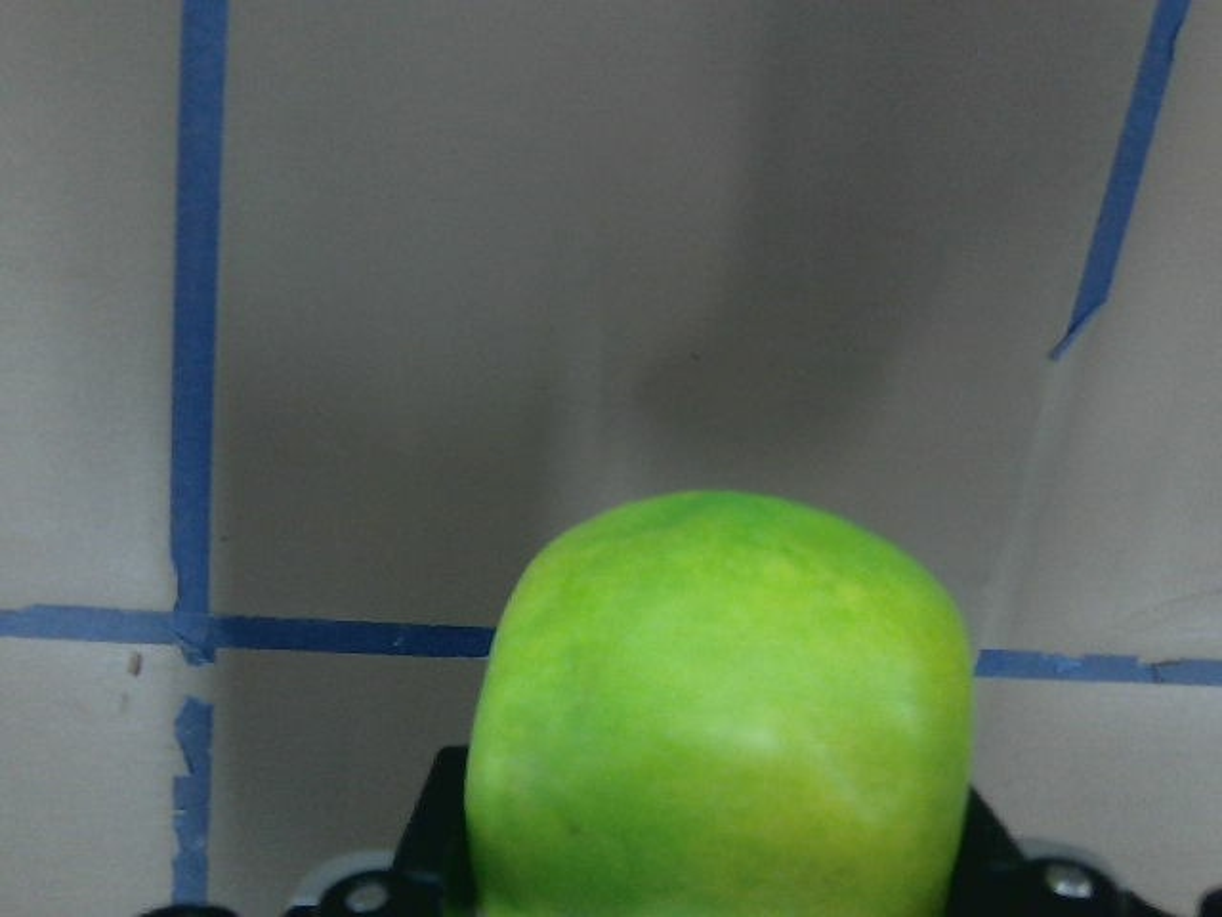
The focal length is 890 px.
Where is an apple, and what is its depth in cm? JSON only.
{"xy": [722, 726], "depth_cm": 13.8}
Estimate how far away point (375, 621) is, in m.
0.252
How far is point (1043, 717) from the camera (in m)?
0.298
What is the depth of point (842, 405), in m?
0.256
